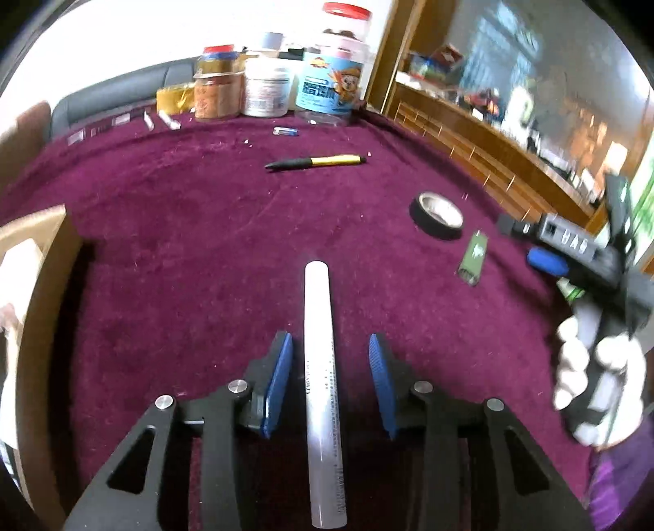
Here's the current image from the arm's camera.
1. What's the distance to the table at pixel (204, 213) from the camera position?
177 millimetres
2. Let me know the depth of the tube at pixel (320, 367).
110 millimetres
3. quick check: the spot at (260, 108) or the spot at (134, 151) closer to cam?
the spot at (134, 151)
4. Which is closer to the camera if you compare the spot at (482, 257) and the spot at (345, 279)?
the spot at (345, 279)
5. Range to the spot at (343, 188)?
240 millimetres
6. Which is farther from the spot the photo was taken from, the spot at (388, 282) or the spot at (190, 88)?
the spot at (190, 88)
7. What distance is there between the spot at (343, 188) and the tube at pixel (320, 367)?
185 millimetres
